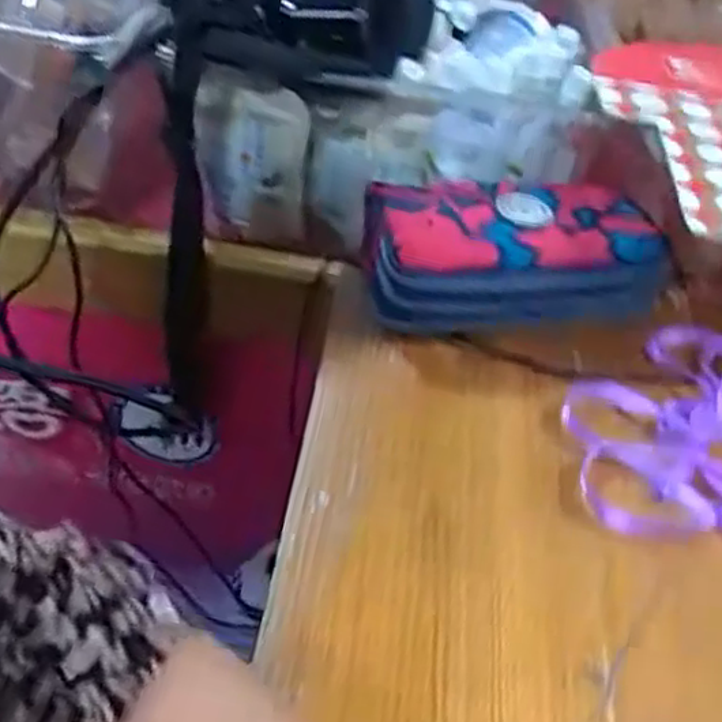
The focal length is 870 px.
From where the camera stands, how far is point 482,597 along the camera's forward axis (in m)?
0.372

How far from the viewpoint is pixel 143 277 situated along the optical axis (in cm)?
61.4

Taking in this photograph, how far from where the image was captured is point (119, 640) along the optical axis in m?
0.283

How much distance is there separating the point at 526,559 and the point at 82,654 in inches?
7.33

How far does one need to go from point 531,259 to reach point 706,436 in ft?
0.458

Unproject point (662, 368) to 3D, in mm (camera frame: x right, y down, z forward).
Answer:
(173, 4, 479)

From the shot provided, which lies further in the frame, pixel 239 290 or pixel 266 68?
pixel 239 290

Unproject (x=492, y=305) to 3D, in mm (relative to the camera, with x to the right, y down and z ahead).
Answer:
(77, -32, 497)

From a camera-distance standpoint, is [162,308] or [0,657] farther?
[162,308]

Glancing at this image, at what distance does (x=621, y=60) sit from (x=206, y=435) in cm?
43.0

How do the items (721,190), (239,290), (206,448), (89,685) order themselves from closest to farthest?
1. (89,685)
2. (721,190)
3. (239,290)
4. (206,448)

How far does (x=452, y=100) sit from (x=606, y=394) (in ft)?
0.719

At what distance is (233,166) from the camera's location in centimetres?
61.1

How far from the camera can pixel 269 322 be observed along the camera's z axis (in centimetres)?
61.0

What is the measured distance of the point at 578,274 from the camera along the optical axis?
49.3 centimetres

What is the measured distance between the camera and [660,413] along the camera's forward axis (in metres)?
0.450

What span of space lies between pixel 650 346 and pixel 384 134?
0.223 meters

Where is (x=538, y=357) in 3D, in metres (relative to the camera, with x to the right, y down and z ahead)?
(0.102, -0.002, 0.485)

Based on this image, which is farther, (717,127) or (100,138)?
(100,138)

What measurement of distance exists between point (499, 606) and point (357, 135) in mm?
341

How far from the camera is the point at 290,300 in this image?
0.602 m

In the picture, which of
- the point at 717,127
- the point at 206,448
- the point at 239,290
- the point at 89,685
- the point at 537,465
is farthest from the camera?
the point at 206,448

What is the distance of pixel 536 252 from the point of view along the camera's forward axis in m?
0.494
